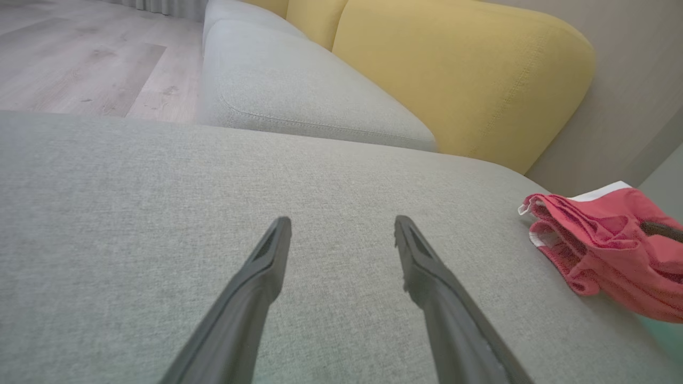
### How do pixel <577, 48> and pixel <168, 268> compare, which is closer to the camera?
pixel <168, 268>

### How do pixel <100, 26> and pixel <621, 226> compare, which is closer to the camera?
pixel <621, 226>

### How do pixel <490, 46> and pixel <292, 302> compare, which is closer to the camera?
pixel <292, 302>

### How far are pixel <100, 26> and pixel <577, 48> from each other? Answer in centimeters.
approx. 264.3 cm

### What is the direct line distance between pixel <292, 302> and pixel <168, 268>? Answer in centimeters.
approx. 7.0 cm

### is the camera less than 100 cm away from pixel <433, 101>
yes

